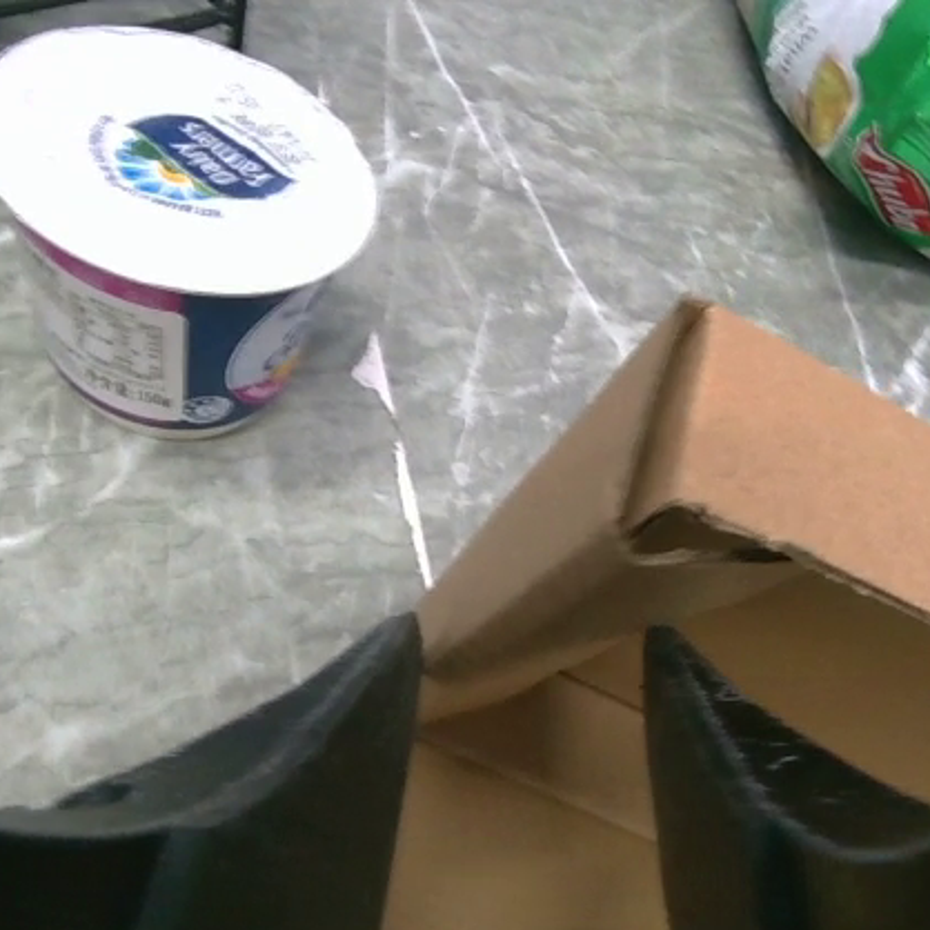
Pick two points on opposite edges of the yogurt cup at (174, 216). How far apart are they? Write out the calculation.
Actual span ≈ 7.0 cm
Endpoints: (30, 273), (355, 145)
Apparent span = sqrt((355 - 30)^2 + (273 - 145)^2) = 349 px
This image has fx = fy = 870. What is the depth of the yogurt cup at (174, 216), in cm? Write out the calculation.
Depth = focal length * actual span / apparent span = 870 * 7.0 / 349 = 17.4 cm
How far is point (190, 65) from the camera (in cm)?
18.3
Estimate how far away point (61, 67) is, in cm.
16.7
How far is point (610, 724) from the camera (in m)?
0.21
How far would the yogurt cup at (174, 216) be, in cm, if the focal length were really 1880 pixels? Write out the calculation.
Depth = focal length * actual span / apparent span = 1880 * 7.0 / 349 = 37.7 cm
